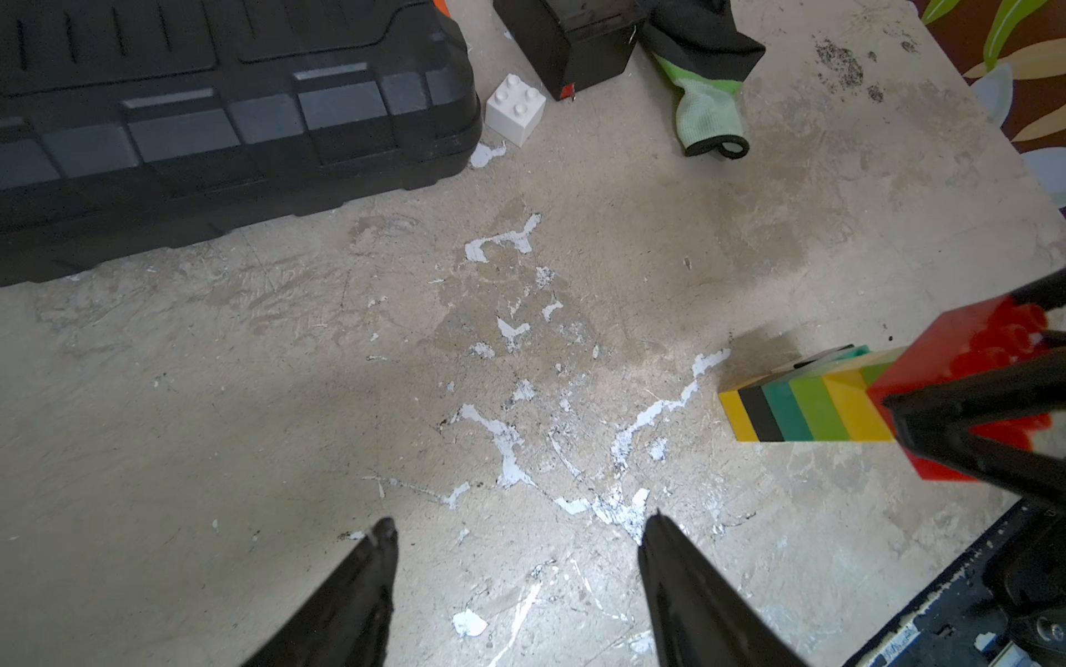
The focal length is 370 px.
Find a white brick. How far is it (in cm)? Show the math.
Pixel: (515, 116)
Edge pixels: (492, 94), (537, 124)
Apparent span = sqrt((537 - 492)^2 + (124 - 94)^2) = 54 px
True span ≈ 3.6 cm
Distance from the camera = focal length * true span / apparent span = 370 * 3.6 / 54 = 24.7 cm
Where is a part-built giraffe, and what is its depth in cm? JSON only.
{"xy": [807, 412], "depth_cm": 19.4}
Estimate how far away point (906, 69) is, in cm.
39.3
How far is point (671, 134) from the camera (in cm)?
30.8
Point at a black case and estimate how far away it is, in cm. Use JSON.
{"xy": [201, 116], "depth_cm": 16.0}
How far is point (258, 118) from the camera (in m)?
0.166
